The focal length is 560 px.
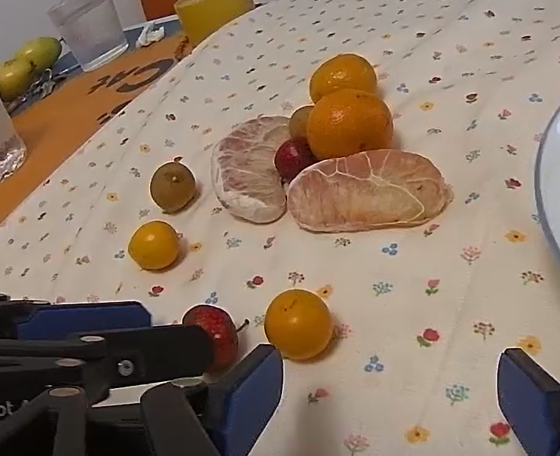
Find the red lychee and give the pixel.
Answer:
(216,332)

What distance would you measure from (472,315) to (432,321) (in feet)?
0.049

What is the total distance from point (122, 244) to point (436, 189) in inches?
7.15

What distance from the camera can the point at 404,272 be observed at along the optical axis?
0.715 ft

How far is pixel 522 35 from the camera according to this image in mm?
334

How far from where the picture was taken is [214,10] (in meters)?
0.536

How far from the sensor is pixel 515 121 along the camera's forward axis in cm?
26.1

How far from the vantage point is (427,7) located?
42.5 centimetres

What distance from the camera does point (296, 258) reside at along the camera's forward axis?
25.0 cm

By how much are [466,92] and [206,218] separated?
6.27 inches

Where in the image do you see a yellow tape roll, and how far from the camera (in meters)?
(215, 7), 0.536 meters

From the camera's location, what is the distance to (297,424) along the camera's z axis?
0.183 metres

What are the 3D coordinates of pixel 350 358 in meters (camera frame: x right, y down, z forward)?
(0.024, 0.046, 0.196)

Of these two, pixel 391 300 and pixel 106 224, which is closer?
pixel 391 300

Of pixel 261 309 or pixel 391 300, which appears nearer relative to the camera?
pixel 391 300

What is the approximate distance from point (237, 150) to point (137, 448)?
232 mm

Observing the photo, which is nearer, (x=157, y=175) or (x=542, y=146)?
(x=542, y=146)

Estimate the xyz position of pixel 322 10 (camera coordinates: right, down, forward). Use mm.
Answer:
(35, -207, 507)

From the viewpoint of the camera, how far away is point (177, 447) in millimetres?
76
